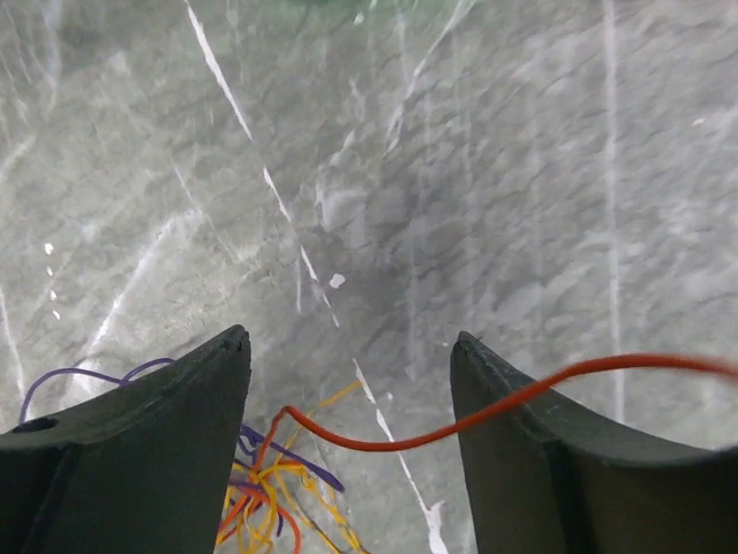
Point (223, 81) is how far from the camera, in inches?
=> It's roughly 8.8in from the lens.
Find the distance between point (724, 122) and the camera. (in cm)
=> About 25.4cm.
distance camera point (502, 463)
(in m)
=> I'd say 0.090m.
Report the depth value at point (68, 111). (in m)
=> Somewhere near 0.217m.
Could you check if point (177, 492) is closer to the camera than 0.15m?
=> Yes
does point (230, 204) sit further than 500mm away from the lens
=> No
